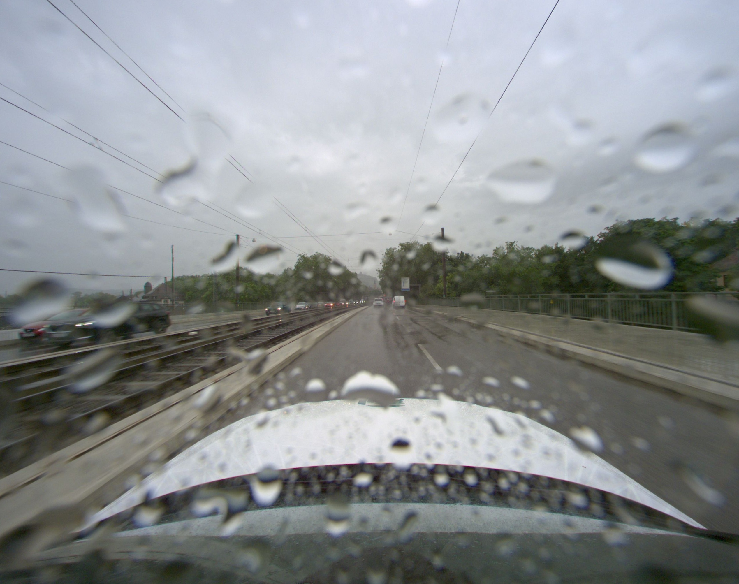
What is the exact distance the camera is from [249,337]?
1053 cm

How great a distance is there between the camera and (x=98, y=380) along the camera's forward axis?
16.7 ft

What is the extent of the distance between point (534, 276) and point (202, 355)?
1960 inches

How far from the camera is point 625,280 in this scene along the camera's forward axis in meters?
31.5

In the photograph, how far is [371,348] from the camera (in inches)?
304

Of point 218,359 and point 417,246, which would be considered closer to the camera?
point 218,359

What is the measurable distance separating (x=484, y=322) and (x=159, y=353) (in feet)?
39.1

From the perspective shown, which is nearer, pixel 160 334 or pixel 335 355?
pixel 335 355

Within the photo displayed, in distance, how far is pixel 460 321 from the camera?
1551cm

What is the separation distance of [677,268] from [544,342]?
33.8 metres

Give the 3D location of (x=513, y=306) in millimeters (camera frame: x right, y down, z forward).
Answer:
(9895, 950, 19010)

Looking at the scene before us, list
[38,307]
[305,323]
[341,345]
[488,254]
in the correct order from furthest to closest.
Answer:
[488,254], [38,307], [305,323], [341,345]

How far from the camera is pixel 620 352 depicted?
585cm

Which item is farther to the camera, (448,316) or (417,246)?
(417,246)

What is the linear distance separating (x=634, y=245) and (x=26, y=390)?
1794 inches

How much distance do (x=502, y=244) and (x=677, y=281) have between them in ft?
87.8

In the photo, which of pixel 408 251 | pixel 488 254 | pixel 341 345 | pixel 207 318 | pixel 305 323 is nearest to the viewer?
pixel 341 345

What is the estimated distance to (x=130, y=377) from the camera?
561 centimetres

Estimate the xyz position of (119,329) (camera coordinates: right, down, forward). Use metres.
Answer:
(-10.16, 1.50, 11.81)

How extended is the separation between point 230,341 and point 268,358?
4.02 metres

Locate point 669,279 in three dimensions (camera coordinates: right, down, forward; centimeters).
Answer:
(3221, -132, 2934)

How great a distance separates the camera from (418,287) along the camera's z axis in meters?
68.7

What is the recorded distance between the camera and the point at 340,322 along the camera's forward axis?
14834 millimetres
